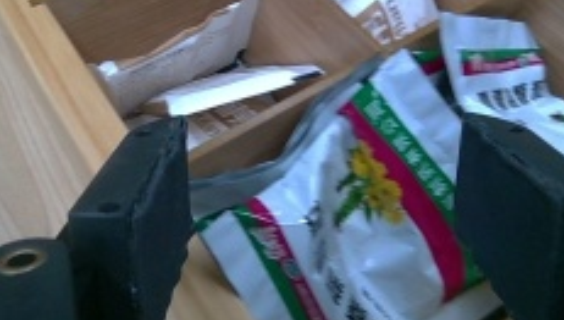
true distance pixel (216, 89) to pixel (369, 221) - 5.9 centimetres.
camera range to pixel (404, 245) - 13.5 centimetres.
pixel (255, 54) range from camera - 20.4 centimetres.
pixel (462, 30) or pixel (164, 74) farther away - Pixel (164, 74).
